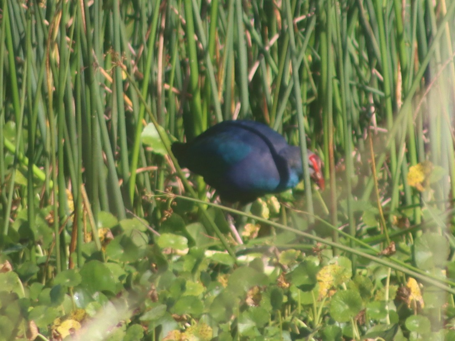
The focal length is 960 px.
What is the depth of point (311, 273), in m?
1.66
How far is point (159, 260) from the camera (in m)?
1.79
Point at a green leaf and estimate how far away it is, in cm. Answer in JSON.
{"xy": [431, 250], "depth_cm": 169.0}
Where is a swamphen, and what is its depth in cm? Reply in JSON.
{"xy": [245, 161], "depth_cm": 218.4}
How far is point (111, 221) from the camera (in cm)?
186.3
